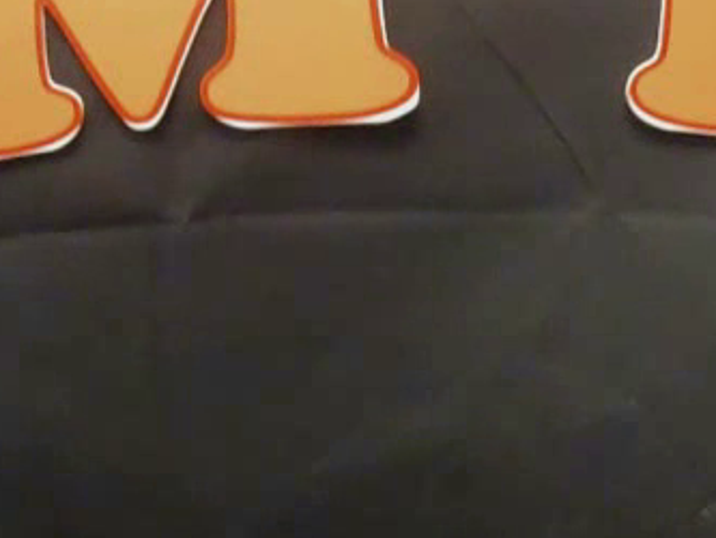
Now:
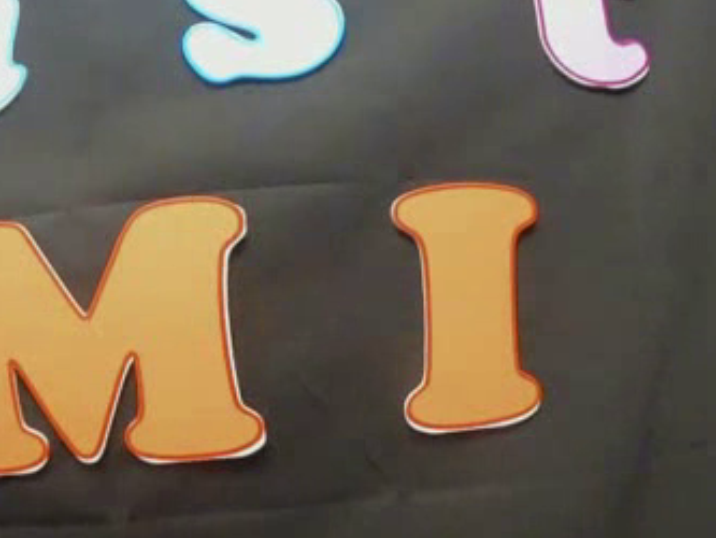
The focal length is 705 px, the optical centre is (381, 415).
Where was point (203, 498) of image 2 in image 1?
[312, 190]
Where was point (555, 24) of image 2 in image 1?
out of view
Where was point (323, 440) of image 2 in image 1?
[504, 114]
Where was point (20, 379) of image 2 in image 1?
[51, 20]
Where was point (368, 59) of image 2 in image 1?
out of view
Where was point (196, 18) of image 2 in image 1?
out of view
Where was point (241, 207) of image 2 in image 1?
out of view
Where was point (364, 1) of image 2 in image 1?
out of view
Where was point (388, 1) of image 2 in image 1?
out of view
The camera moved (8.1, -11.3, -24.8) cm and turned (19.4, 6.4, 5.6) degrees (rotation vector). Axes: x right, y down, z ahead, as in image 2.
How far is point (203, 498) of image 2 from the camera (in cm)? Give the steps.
In image 1: (312, 190)
Lens distortion: too large to triangulate
Depth by eye ≈ 76.8 cm
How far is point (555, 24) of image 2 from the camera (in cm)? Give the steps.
In image 1: out of view, so can't triangulate
Depth by eye ≈ 77.1 cm
